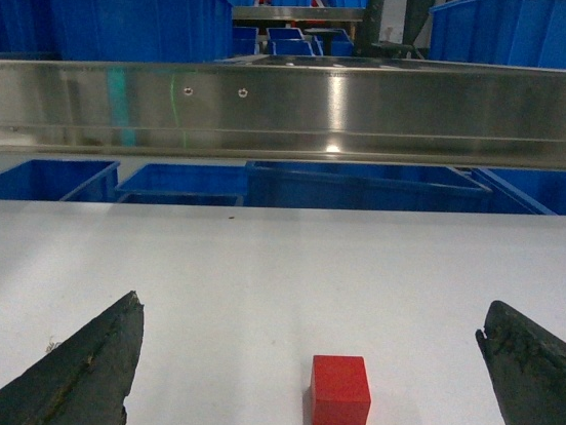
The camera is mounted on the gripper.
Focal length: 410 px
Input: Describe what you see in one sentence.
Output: A red block sits on a white surface between my two dark gripper fingers, with a horizontal metallic beam and blue structures in the background.
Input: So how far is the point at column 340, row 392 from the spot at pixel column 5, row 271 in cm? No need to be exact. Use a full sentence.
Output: The real-world distance between the point at column 340, row 392 and the spot at pixel column 5, row 271 is approximately 35 cm.
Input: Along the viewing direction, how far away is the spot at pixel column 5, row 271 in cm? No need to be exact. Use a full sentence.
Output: The distance from the camera to the spot at pixel column 5, row 271 comes out to 40 cm.
